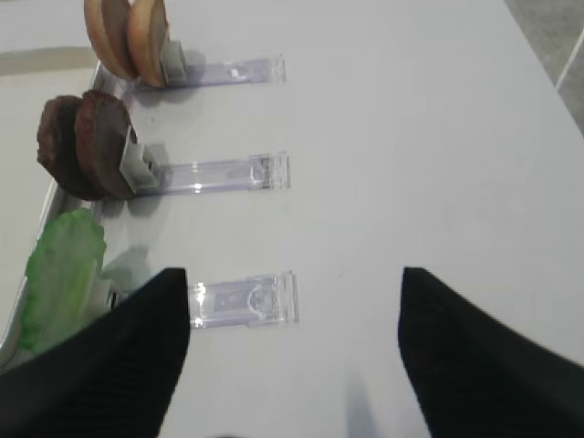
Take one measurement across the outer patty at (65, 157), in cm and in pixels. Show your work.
Real size ≈ 7.4 cm
Edges: (52, 101), (75, 196)
Size in pixels = √((75 − 52)² + (196 − 101)²) = 98 px
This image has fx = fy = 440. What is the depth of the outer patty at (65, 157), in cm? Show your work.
Distance = focal length × real size / size in pixels = 440 × 7.4 / 98 = 33.2 cm
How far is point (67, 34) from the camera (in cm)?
55.6
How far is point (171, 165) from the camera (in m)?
0.422
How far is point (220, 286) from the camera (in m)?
0.345
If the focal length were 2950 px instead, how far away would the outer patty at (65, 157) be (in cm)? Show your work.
Distance = focal length × real size / size in pixels = 2950 × 7.4 / 98 = 222.8 cm
